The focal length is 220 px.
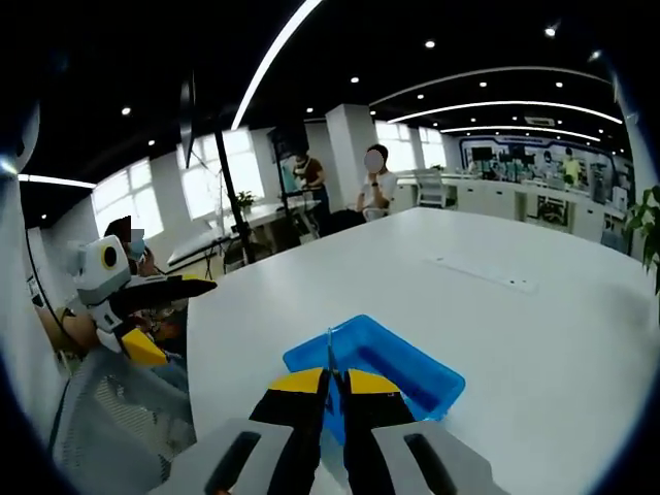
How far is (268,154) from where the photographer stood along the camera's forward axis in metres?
3.953

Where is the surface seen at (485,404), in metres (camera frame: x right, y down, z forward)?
(0.167, 0.158, 0.157)

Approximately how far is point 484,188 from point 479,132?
14.985 feet

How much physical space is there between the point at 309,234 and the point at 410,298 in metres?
2.116

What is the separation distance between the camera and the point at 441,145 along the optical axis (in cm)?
575.4

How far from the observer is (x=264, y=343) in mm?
332

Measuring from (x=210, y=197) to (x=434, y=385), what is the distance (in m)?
4.362

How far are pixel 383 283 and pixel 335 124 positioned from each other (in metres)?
3.947

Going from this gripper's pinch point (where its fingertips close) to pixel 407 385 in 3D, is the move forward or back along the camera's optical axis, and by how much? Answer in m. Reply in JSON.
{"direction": "forward", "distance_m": 0.087}

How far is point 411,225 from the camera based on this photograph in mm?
816

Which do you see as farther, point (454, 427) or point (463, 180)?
point (463, 180)

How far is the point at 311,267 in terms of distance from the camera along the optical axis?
1.956ft

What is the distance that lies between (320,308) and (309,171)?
2221 mm

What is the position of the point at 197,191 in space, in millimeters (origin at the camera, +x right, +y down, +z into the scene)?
(-2566, -1326, 3372)

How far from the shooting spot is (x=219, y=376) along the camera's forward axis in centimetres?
26.5

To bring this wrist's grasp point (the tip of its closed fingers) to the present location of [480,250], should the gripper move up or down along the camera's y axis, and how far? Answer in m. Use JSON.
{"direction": "up", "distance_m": 0.094}

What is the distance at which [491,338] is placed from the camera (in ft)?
0.792

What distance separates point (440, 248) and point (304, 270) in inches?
15.33

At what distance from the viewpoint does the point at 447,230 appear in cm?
69.6

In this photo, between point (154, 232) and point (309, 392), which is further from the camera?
point (154, 232)

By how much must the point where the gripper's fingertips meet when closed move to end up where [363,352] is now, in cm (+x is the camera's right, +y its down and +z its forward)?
(3.6, 6.1, 15.2)

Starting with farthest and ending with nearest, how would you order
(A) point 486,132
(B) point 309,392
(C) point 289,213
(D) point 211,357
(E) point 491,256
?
(A) point 486,132 → (C) point 289,213 → (E) point 491,256 → (D) point 211,357 → (B) point 309,392

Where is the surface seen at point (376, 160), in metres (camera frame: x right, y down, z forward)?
(0.410, -0.964, 1.888)

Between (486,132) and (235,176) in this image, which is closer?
(235,176)

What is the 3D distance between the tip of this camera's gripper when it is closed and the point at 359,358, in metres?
0.162

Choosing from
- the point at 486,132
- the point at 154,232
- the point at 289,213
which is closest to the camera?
the point at 289,213

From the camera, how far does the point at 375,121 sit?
4530 mm
